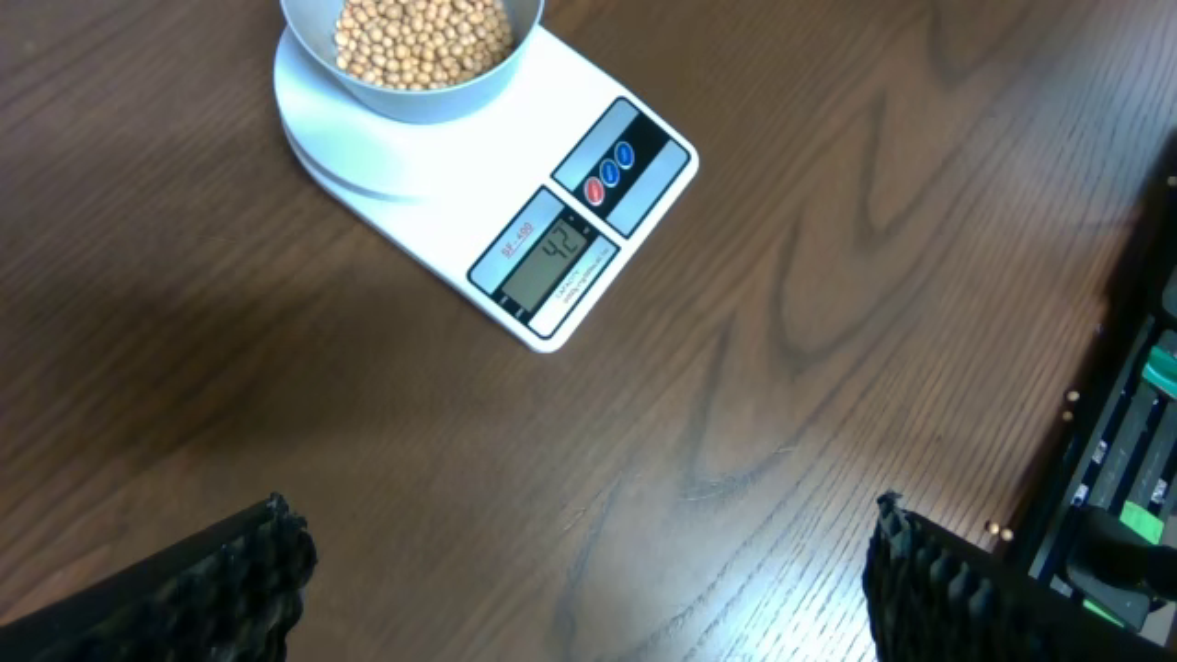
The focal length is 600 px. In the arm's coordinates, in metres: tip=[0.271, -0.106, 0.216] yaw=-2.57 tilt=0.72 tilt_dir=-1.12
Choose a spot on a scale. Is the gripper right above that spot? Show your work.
Scale: at (521, 194)
Spot straight below the gripper: (542, 503)
Error right in the picture ≈ -0.017 m
Error up in the picture ≈ 0.161 m
Picture right, in the arm's axes = (cos(yaw), sin(yaw)) = (cos(-2.57), sin(-2.57)) = (-0.841, -0.541)
Picture up, in the arm's axes = (-sin(yaw), cos(yaw)) = (0.541, -0.841)
Move = error right × picture right + error up × picture up = -0.017 × (-0.841, -0.541) + 0.161 × (0.541, -0.841) = (0.101, -0.126) m
Target = tip + move = (0.271, -0.106) + (0.101, -0.126) = (0.372, -0.232) m
Length of the move = √(0.101² + (-0.126)²) = 0.161 m
Lined up (within 0.02 m)? 0.161 ≥ 0.02, so no
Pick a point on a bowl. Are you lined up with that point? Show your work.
Bowl: at (427, 107)
Spot straight below the gripper: (542, 503)
Error right in the picture ≈ -0.061 m
Error up in the picture ≈ 0.177 m
Picture right, in the arm's axes = (cos(yaw), sin(yaw)) = (cos(-2.57), sin(-2.57)) = (-0.841, -0.541)
Picture up, in the arm's axes = (-sin(yaw), cos(yaw)) = (0.541, -0.841)
Move = error right × picture right + error up × picture up = -0.061 × (-0.841, -0.541) + 0.177 × (0.541, -0.841) = (0.147, -0.116) m
Target = tip + move = (0.271, -0.106) + (0.147, -0.116) = (0.418, -0.222) m
Length of the move = √(0.147² + (-0.116)²) = 0.187 m
Lined up (within 0.02 m)? 0.187 ≥ 0.02, so no
